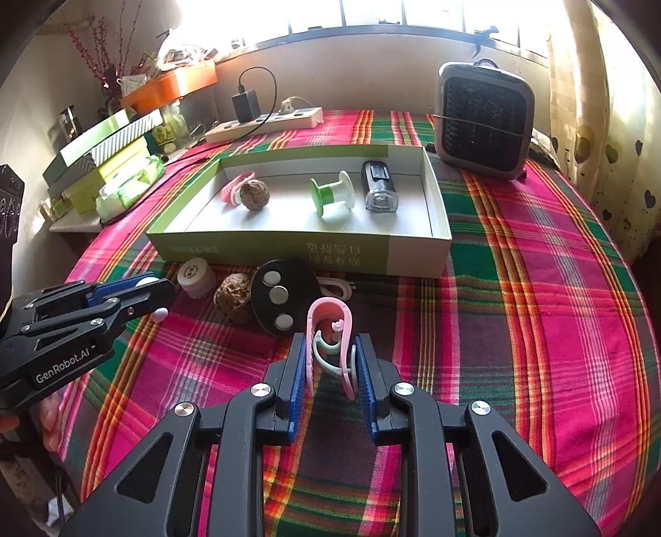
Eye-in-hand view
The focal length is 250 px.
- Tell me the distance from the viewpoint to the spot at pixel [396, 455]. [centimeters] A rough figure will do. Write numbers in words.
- ten centimetres
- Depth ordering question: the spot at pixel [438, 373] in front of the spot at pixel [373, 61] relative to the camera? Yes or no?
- yes
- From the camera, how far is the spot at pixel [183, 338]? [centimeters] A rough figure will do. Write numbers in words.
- fifteen centimetres
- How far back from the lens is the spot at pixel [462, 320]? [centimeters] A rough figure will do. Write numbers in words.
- fourteen centimetres
